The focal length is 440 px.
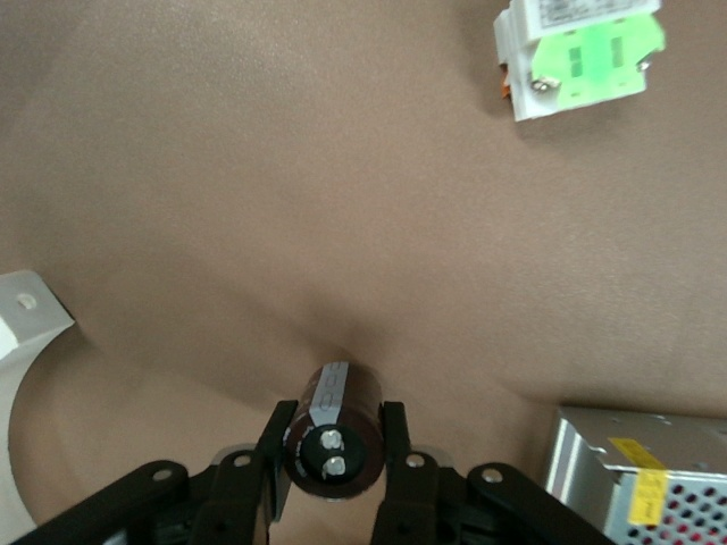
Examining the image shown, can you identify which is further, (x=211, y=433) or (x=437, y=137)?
(x=211, y=433)

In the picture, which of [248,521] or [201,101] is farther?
[201,101]

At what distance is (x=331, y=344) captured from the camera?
0.171 m

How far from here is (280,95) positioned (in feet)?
0.493

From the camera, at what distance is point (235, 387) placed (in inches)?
6.87

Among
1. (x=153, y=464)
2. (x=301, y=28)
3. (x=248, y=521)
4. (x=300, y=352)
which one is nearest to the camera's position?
(x=248, y=521)

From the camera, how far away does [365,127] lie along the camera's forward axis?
0.153 metres

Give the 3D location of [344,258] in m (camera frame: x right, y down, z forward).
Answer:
(-0.008, -0.007, 0.163)

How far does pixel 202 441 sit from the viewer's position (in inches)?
7.08

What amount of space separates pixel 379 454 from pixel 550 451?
0.090 meters

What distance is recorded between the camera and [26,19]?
14.5 centimetres

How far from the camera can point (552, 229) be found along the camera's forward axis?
6.32 inches

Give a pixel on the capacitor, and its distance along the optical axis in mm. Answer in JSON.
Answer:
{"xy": [332, 432], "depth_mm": 127}

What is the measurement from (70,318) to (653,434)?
8.97 inches

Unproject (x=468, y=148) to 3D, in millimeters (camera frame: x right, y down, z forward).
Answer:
(36, -45, 154)

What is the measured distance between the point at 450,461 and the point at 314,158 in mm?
109

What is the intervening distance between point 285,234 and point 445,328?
0.070m

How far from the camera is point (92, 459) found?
0.596ft
